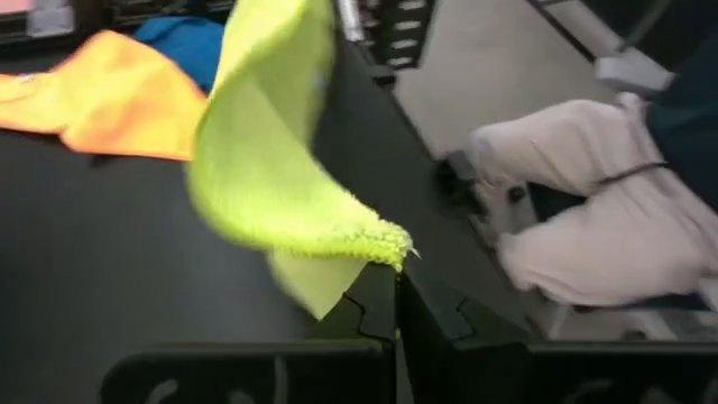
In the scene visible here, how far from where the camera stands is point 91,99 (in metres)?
0.432

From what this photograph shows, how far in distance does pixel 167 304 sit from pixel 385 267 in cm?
34.0

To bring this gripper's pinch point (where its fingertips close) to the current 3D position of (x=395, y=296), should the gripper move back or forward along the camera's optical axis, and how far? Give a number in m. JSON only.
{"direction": "back", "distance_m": 0.034}

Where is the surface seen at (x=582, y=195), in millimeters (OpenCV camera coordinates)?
(493, -22, 804)

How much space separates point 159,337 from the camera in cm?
34.0

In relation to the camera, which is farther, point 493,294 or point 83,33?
point 83,33

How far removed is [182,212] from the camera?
40.7 cm

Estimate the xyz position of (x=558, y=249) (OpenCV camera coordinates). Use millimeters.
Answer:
(400, 90, 735)

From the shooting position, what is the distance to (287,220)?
13.1cm

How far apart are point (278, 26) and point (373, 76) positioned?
424 millimetres

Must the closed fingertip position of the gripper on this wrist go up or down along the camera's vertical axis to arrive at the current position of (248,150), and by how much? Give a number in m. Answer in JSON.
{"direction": "up", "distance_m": 0.040}

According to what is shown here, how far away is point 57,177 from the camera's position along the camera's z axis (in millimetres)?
416

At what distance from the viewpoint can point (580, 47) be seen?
202.3cm

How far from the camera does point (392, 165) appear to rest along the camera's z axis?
1.515 feet

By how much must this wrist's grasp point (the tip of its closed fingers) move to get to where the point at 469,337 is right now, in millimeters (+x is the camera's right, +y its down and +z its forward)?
(7, 2, -51)

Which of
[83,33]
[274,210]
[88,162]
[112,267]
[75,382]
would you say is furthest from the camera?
[83,33]

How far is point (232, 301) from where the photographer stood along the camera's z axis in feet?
1.189

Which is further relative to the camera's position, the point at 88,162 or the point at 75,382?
the point at 88,162

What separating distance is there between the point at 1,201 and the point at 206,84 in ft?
0.860

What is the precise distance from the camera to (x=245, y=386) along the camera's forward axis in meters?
0.036

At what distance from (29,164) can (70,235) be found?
0.117 meters

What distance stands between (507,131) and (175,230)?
75.3cm

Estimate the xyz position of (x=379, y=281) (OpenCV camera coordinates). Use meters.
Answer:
(0.004, 0.017, 0.082)

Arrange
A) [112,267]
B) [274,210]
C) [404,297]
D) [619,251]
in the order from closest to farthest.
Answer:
1. [404,297]
2. [274,210]
3. [112,267]
4. [619,251]

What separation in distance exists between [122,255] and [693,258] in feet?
2.919

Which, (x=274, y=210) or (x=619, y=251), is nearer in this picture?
(x=274, y=210)

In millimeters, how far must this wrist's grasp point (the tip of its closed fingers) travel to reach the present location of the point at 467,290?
301
